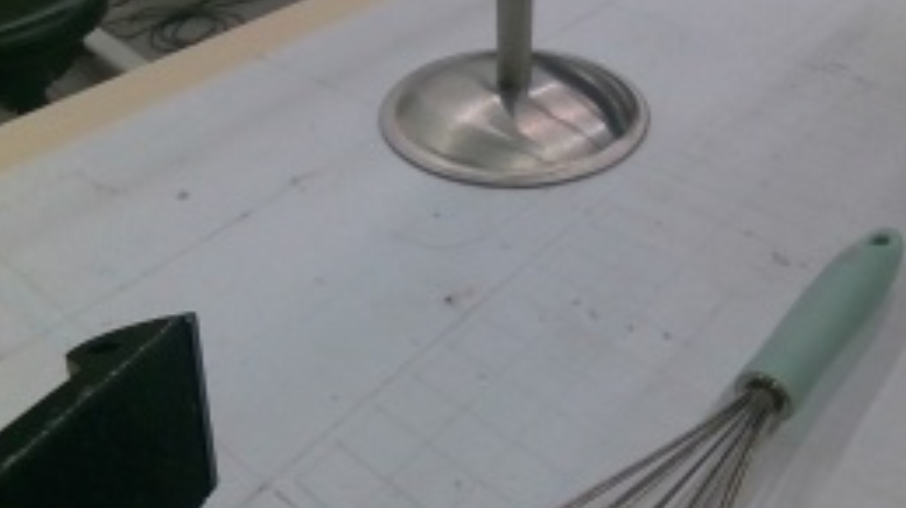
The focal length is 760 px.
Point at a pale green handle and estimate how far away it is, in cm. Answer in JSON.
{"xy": [844, 296], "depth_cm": 28.5}
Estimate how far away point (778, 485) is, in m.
0.253
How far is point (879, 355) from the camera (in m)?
0.294
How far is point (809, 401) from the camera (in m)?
0.278
